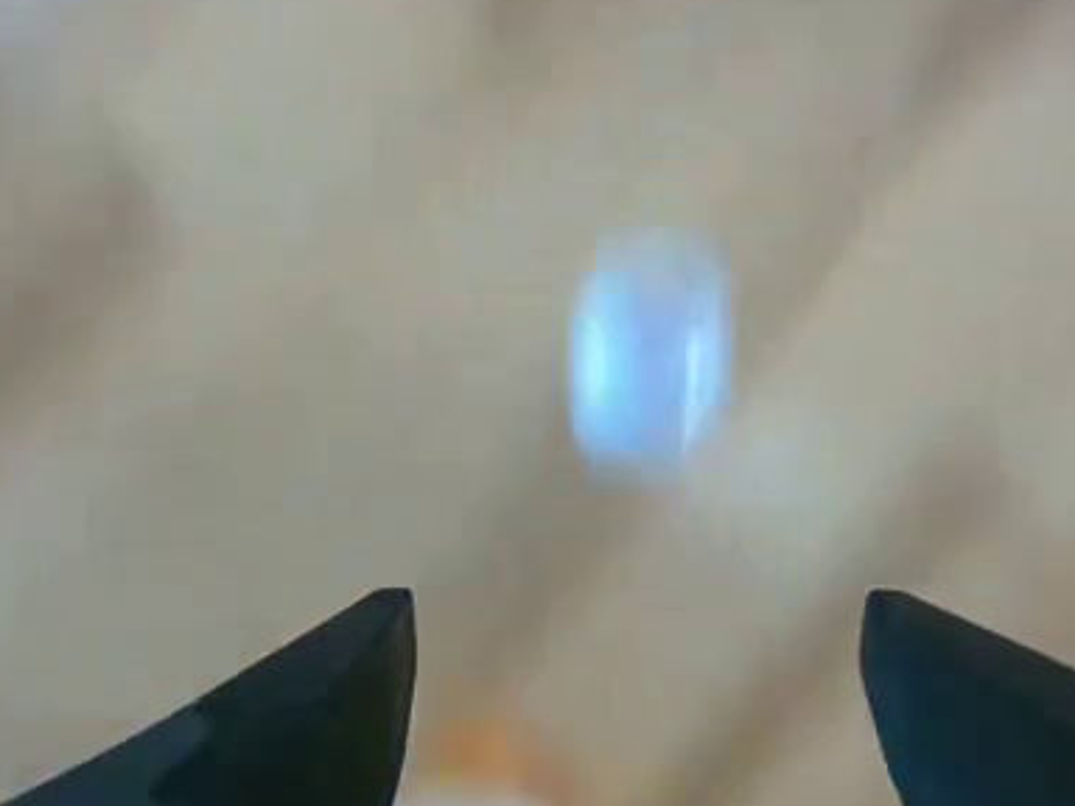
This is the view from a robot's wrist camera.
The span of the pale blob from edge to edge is 0.04 m.
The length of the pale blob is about 0.06 m.
